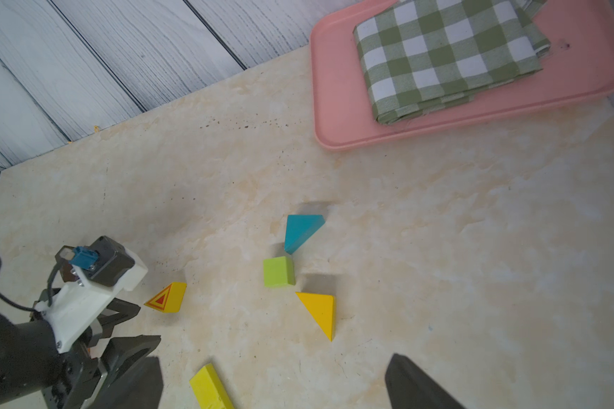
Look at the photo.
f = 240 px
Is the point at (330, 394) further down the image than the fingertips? yes
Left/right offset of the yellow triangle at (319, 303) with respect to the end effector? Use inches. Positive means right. +1.7
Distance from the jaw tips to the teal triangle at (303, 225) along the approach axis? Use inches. 7.2
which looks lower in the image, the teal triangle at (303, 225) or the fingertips the fingertips
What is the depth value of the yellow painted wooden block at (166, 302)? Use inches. 12.5
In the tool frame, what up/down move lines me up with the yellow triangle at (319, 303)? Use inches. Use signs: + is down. +3.5
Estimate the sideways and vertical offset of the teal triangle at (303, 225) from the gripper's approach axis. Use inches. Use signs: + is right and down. (+1.1, +1.4)
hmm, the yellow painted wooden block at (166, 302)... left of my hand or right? left
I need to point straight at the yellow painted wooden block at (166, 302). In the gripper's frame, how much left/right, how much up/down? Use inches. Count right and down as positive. (-5.8, +5.4)
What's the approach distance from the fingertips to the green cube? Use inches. 6.2
